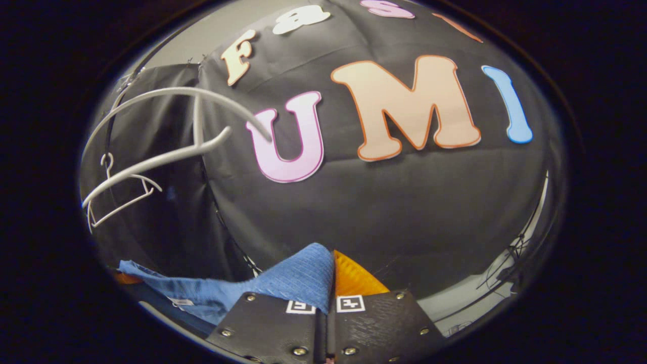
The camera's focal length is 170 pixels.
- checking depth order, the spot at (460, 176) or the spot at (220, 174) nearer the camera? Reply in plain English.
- The nearer one is the spot at (460, 176).
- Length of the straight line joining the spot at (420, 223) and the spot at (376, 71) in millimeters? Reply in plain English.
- approx 483 millimeters
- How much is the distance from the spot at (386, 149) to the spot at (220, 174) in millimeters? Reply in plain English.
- It comes to 675 millimeters.
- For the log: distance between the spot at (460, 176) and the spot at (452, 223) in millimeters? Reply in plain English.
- Just about 161 millimeters.
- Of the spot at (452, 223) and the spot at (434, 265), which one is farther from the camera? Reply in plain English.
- The spot at (434, 265), I'd say.
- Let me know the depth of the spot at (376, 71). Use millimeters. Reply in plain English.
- That's 285 millimeters.
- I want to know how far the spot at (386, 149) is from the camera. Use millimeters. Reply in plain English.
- Roughly 375 millimeters.
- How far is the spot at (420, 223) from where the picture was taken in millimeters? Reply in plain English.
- 396 millimeters.
